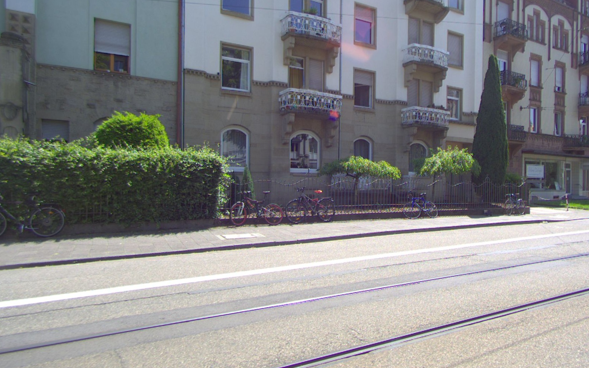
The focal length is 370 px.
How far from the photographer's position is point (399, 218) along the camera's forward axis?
12682 millimetres

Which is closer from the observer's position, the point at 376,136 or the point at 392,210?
the point at 392,210

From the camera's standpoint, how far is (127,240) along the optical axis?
823 cm

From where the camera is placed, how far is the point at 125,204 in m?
9.87

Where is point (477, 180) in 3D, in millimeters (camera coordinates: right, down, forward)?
(8932, -170, 17716)

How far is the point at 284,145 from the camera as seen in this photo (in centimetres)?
1806

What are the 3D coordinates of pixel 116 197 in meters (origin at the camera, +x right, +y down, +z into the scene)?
(-4.56, 0.32, 9.80)

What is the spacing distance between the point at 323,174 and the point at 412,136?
6893mm

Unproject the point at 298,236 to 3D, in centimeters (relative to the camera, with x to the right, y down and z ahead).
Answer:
(11, 123, 919)

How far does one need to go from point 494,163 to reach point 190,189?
14.2 metres

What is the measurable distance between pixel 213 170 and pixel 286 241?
3.36m

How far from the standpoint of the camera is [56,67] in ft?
46.4

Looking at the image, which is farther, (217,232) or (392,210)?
(392,210)

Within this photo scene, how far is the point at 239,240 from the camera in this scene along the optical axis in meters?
8.45

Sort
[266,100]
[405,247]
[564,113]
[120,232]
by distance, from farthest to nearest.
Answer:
[564,113]
[266,100]
[120,232]
[405,247]

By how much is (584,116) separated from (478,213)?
25.8 m

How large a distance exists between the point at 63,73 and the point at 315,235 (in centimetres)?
1156

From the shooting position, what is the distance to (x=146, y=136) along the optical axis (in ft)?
36.0

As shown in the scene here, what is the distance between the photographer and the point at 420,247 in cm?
798

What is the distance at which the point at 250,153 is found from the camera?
58.2 ft

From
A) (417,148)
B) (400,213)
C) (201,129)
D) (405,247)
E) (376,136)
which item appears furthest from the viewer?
(417,148)

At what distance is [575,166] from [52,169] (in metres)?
37.3

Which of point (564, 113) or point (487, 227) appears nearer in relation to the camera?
point (487, 227)
